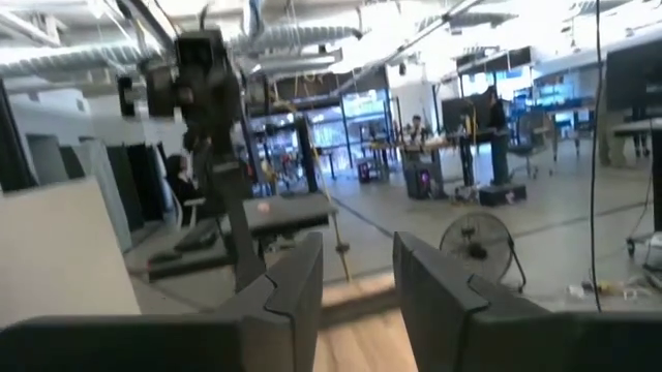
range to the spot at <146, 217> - 5717 mm
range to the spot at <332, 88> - 5700 mm
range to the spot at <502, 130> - 4608 mm
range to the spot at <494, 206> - 4374 mm
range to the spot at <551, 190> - 4590 mm
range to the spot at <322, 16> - 4607 mm
